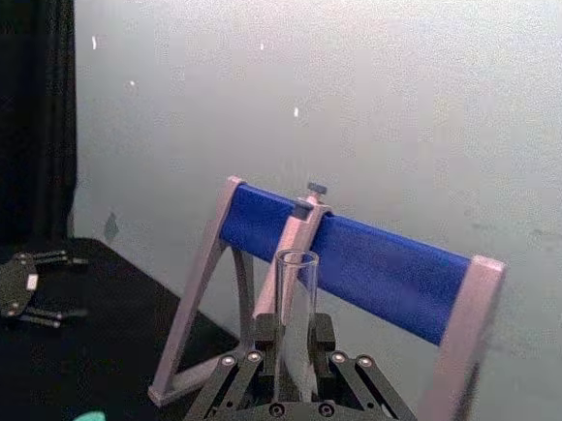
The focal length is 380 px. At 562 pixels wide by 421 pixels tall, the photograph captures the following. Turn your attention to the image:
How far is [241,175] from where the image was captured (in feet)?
1.95

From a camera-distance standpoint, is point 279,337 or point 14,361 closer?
point 279,337

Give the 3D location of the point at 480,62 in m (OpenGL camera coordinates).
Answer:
(0.190, 0.142, -0.362)

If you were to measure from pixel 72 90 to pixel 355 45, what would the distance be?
30.83 inches

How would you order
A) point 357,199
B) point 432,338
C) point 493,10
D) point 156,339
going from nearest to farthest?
1. point 432,338
2. point 493,10
3. point 357,199
4. point 156,339

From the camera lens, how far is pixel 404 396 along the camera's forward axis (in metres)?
0.44

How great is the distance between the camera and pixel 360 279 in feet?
1.08

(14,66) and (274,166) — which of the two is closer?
(274,166)

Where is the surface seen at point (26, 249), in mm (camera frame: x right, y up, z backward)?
(-543, -83, -801)

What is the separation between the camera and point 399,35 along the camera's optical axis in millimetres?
410

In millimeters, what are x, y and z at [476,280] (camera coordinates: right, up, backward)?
(138, -49, -271)

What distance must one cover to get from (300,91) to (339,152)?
102 millimetres

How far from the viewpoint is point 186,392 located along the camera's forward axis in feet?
1.55

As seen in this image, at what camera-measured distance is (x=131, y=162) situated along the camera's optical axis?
802 mm

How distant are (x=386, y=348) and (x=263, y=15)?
47.5 cm

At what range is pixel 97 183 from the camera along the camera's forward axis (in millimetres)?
912

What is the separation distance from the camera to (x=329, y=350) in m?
0.14

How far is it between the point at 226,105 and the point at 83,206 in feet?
1.90

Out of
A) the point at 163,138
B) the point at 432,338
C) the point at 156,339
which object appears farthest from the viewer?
the point at 163,138

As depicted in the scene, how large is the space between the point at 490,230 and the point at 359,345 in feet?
0.69

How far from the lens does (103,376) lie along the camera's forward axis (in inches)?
18.78

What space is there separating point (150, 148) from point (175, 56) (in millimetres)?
185

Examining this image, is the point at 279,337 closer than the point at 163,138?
Yes
